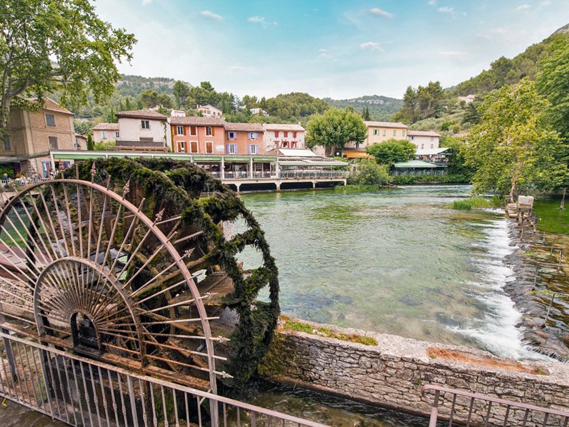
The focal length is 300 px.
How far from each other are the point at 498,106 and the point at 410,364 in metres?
21.8

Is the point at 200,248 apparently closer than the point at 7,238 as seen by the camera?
Yes

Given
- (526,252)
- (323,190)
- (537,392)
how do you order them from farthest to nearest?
1. (323,190)
2. (526,252)
3. (537,392)

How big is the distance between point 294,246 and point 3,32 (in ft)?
58.5

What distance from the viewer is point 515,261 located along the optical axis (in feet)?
33.8

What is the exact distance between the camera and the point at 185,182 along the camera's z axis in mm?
5522

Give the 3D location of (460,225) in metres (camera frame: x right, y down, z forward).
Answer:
(9.84, 0.66, 16.63)

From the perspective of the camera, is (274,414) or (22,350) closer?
(274,414)

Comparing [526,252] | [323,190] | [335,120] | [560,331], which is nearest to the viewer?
[560,331]

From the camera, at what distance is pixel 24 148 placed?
26.3 meters

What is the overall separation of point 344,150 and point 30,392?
5053 cm

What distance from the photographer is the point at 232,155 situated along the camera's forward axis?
3190cm

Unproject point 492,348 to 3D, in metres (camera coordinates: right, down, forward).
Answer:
(4.36, 2.81, 6.22)

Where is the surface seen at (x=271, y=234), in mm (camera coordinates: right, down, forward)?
(-672, 1098, 15478)

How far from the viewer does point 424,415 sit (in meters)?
4.65

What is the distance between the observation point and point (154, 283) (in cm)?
432

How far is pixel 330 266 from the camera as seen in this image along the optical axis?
11.2 m

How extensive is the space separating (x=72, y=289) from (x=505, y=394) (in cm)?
617

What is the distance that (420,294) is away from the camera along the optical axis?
8.76 metres

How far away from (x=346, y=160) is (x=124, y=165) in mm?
42801

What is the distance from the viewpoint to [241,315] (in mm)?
4661

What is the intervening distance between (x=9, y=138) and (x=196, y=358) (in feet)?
106

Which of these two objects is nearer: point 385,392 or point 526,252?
point 385,392
